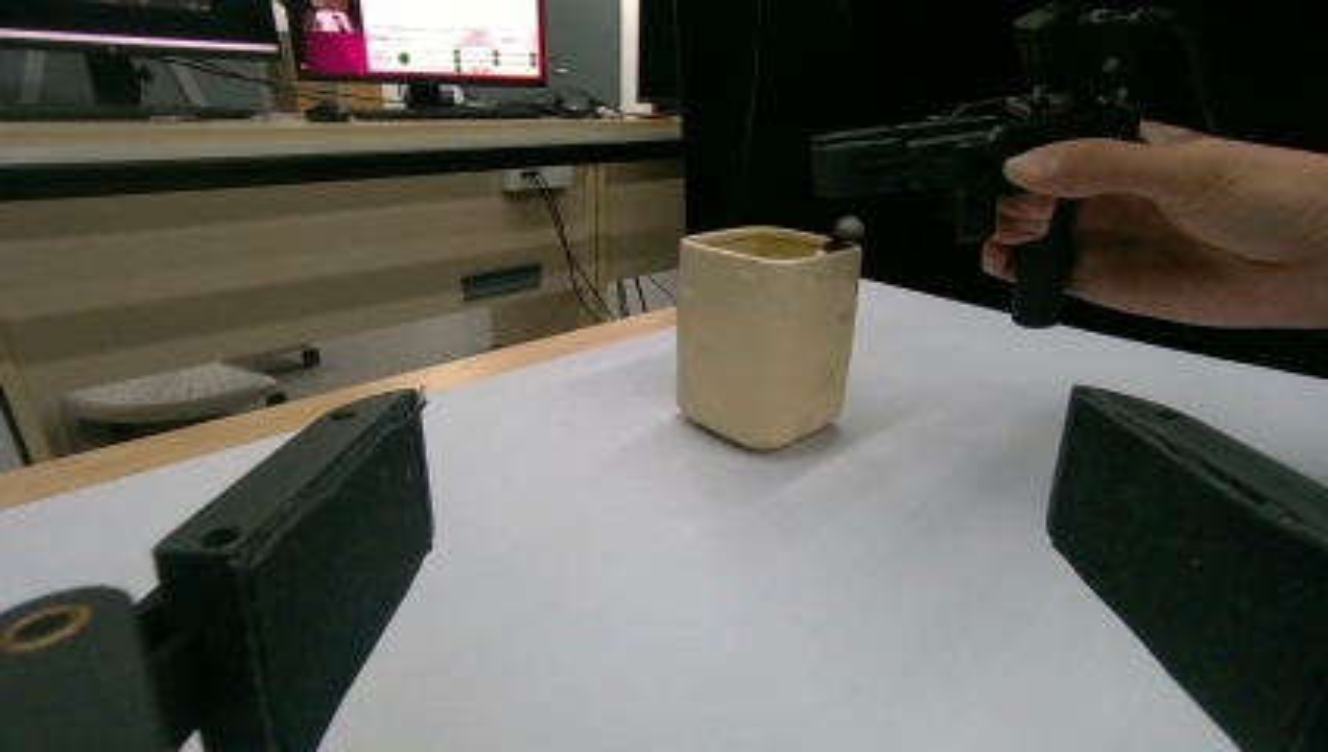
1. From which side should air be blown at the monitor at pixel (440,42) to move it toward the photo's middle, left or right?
Left.
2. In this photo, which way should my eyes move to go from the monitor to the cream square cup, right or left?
Right.
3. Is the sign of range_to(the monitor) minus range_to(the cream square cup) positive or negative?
Positive.
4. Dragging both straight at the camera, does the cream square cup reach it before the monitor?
Yes.
